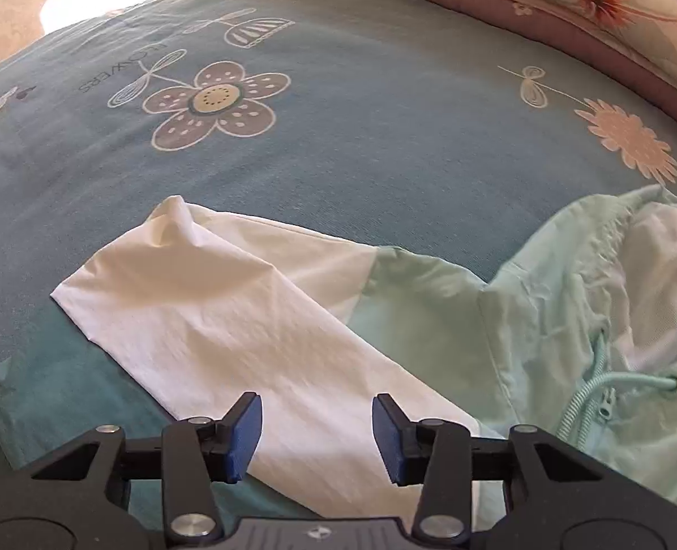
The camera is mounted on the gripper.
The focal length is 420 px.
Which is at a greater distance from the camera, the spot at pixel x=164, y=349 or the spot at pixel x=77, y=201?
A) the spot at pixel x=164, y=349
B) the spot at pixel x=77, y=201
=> B
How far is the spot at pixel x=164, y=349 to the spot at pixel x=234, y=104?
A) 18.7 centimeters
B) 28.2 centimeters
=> B
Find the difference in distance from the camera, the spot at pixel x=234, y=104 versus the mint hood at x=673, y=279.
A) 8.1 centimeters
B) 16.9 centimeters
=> B
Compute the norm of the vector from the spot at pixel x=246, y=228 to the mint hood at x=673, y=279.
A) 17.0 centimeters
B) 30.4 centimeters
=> B
